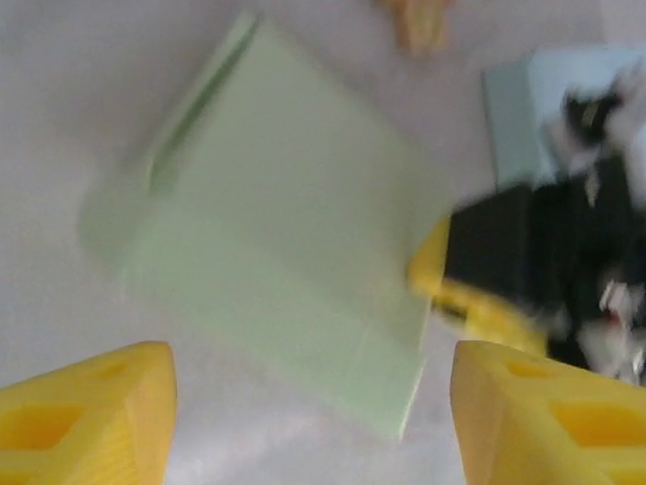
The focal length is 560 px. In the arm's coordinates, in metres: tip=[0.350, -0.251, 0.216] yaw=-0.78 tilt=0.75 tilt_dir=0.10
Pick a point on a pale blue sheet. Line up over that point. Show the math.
Pale blue sheet: at (530, 109)
Where the gripper would land: (97, 270)
Error right in the picture ≈ 0.256 m
Error up in the picture ≈ 0.092 m
Picture right, in the arm's axes = (cos(yaw), sin(yaw)) = (cos(-0.78), sin(-0.78)) = (0.711, -0.703)
Picture up, in the arm's axes = (-sin(yaw), cos(yaw)) = (0.703, 0.711)
Move = error right × picture right + error up × picture up = 0.256 × (0.711, -0.703) + 0.092 × (0.703, 0.711) = (0.247, -0.115) m
New position = tip + move = (0.350, -0.251) + (0.247, -0.115) = (0.597, -0.366) m
Length of the move = √(0.247² + (-0.115)²) = 0.272 m
Already lined up (within 0.02 m)? 0.272 ≥ 0.02, so no
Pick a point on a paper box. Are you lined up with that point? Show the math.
Paper box: at (276, 246)
Where the gripper would land: (97, 270)
Error right in the picture ≈ 0.059 m
Error up in the picture ≈ 0.013 m
Picture right, in the arm's axes = (cos(yaw), sin(yaw)) = (cos(-0.78), sin(-0.78)) = (0.711, -0.703)
Picture up, in the arm's axes = (-sin(yaw), cos(yaw)) = (0.703, 0.711)
Move = error right × picture right + error up × picture up = 0.059 × (0.711, -0.703) + 0.013 × (0.703, 0.711) = (0.051, -0.032) m
New position = tip + move = (0.350, -0.251) + (0.051, -0.032) = (0.401, -0.283) m
Length of the move = √(0.051² + (-0.032)²) = 0.060 m
Lined up (within 0.02 m)? 0.060 ≥ 0.02, so no
